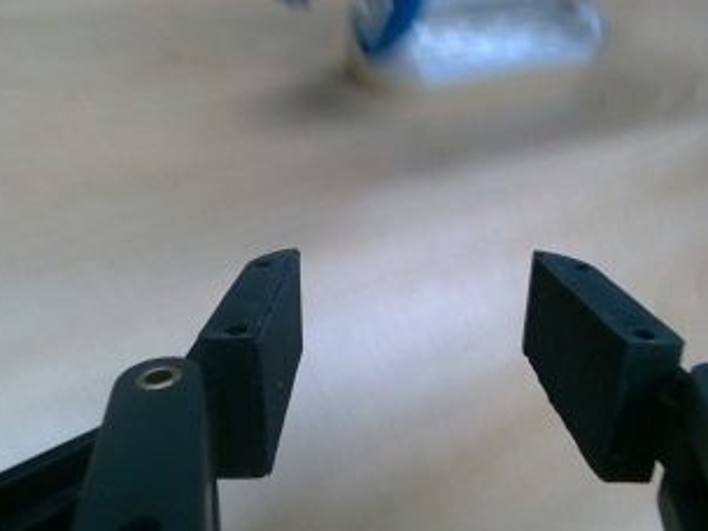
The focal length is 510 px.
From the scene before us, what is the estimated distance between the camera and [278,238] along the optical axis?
0.191 metres

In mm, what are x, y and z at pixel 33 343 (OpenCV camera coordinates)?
(-95, 23, 152)

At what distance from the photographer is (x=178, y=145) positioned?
21.5 cm

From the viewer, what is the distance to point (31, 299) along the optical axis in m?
0.160

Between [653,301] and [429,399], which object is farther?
[653,301]

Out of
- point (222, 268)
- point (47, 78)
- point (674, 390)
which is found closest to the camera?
point (674, 390)

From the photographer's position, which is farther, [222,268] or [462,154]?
[462,154]

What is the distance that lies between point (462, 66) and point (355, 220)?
11.6cm

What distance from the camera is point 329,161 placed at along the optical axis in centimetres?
22.4

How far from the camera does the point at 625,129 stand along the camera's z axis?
0.923ft

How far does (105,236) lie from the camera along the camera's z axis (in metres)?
0.180

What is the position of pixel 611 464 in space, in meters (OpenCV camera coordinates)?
(0.038, 0.030, 0.074)

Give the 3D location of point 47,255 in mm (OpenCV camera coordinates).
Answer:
(-103, -4, 171)

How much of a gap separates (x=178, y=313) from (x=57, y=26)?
187mm

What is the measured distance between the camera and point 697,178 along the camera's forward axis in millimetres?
263

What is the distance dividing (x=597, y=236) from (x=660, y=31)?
0.869ft

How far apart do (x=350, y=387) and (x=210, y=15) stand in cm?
23.5

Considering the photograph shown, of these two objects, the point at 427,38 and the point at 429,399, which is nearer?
the point at 429,399

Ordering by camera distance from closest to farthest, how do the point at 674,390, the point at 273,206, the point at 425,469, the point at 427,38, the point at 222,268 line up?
the point at 674,390, the point at 425,469, the point at 222,268, the point at 273,206, the point at 427,38

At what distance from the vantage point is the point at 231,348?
0.236 feet

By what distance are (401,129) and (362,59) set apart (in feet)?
0.144

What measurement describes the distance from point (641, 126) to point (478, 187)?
131mm

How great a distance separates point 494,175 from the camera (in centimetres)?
23.6
